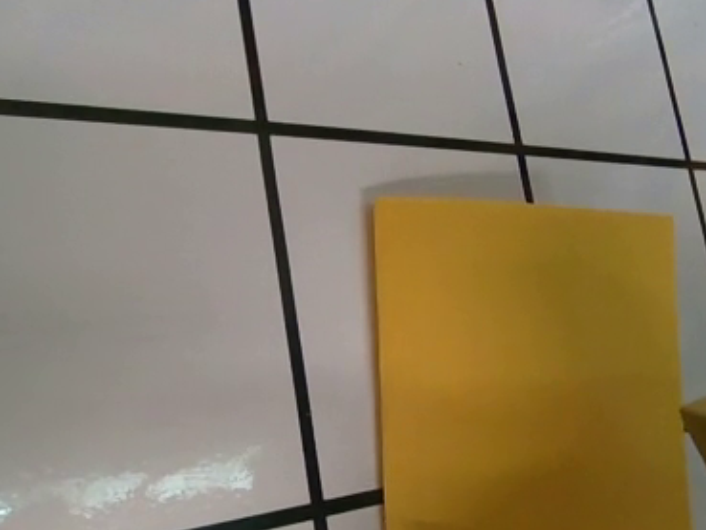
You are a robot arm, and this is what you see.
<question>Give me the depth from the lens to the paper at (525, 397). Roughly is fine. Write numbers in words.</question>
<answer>twenty-four centimetres</answer>
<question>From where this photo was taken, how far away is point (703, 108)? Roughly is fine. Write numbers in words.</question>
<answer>thirty-four centimetres</answer>
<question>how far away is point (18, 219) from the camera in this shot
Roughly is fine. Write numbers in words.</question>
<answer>sixteen centimetres</answer>
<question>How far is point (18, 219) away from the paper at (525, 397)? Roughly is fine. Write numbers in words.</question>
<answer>sixteen centimetres</answer>
